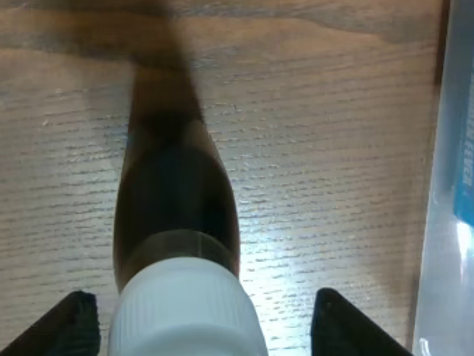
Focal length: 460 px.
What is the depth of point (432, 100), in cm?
18.7
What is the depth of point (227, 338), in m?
0.079
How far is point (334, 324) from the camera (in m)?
0.077
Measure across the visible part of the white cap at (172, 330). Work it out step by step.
Actual size ≈ 2.8 cm
Edges: (110, 330), (260, 330)
Apparent size = 260 − 110 = 150 px
